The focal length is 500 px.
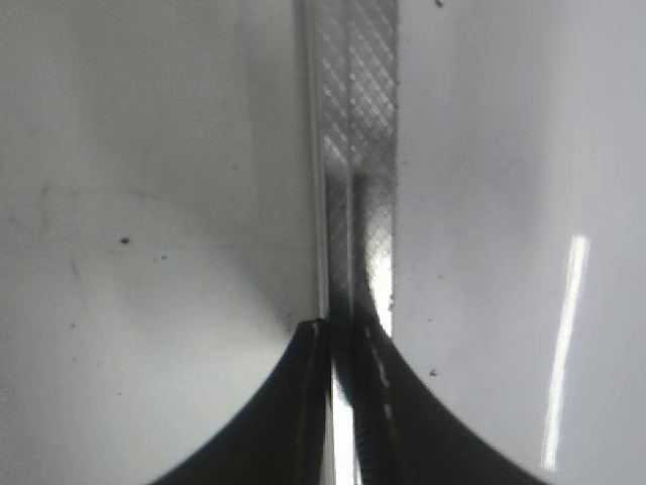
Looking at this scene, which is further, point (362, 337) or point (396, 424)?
point (362, 337)

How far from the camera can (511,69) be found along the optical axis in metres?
0.10

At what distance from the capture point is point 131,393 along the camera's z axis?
4.76 inches

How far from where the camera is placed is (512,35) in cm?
9.8

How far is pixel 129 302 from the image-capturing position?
0.11m

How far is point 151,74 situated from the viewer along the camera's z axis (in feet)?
0.32

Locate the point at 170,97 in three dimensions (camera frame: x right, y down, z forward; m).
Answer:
(-0.030, -0.025, 0.099)

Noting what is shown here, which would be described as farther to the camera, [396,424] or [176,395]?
[176,395]

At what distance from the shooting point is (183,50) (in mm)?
94

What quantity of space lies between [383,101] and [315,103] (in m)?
0.01

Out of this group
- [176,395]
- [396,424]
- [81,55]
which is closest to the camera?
[396,424]

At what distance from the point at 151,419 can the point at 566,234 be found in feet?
0.36

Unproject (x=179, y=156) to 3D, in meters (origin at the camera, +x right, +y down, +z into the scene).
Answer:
(-0.030, -0.014, 0.102)

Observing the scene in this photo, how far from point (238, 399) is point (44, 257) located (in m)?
0.06

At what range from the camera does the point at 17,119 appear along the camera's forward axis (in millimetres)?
99

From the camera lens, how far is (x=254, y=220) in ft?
0.35

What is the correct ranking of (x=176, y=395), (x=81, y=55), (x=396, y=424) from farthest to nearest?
(x=176, y=395)
(x=81, y=55)
(x=396, y=424)

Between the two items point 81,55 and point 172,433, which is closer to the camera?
point 81,55

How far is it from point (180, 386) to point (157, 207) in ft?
0.14

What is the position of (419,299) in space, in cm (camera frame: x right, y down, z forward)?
(2.2, 1.7, 11.5)

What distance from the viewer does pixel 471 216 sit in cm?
11.0

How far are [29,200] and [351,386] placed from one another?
0.08 meters
